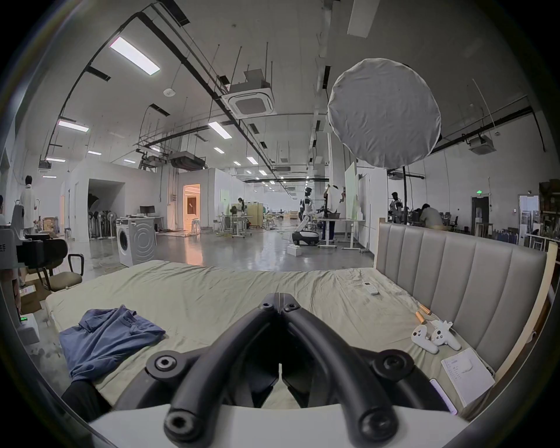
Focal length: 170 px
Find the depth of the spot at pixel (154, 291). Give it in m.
0.69 meters.
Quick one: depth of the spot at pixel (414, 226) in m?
0.69 meters.
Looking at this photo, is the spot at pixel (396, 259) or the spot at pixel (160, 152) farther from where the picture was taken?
The spot at pixel (160, 152).
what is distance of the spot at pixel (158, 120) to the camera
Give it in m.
5.01 meters.
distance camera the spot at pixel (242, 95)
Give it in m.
2.60 meters.
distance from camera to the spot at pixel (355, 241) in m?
4.26 meters.
